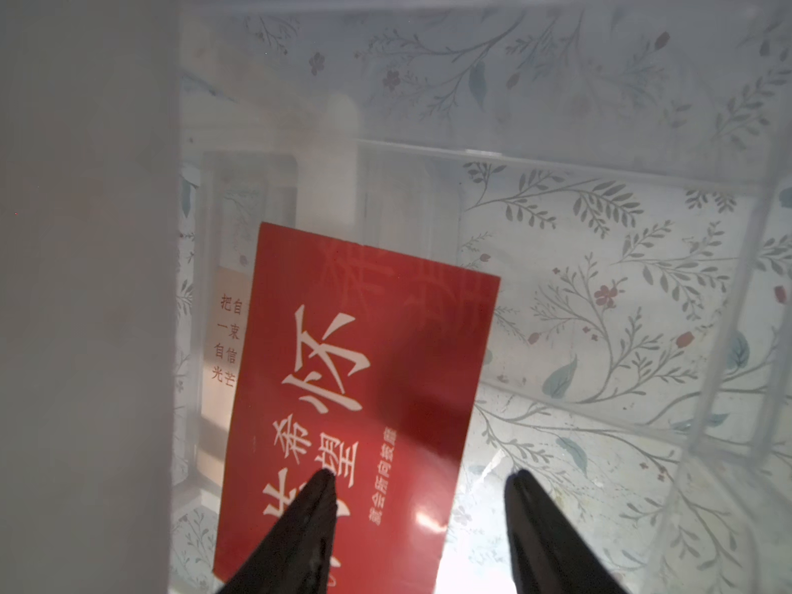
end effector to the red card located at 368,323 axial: 0.03 meters
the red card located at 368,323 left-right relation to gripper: Left
